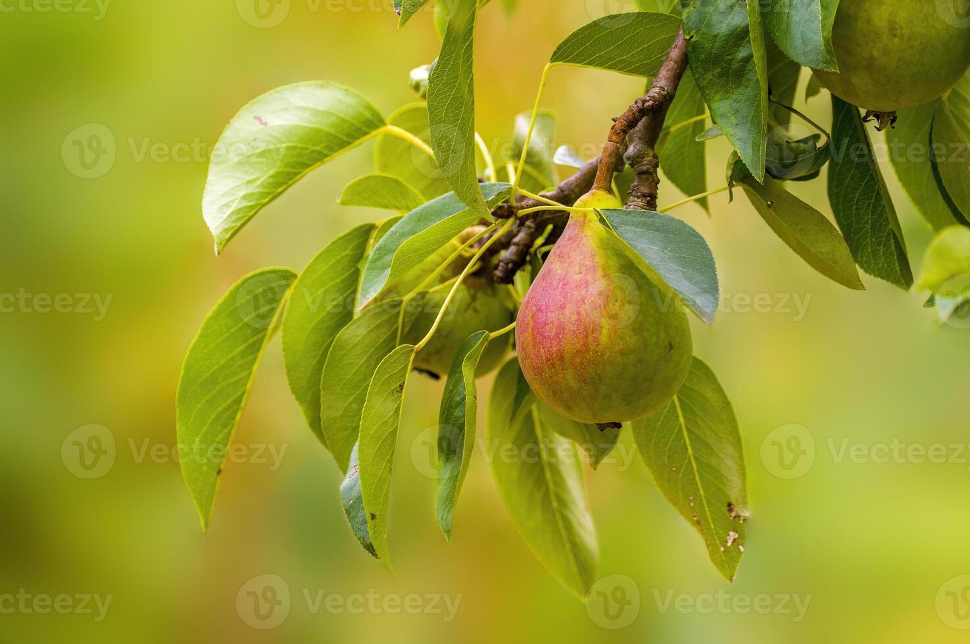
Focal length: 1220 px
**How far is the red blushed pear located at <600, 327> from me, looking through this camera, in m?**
0.372 meters

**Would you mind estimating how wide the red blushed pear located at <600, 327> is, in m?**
0.053 meters

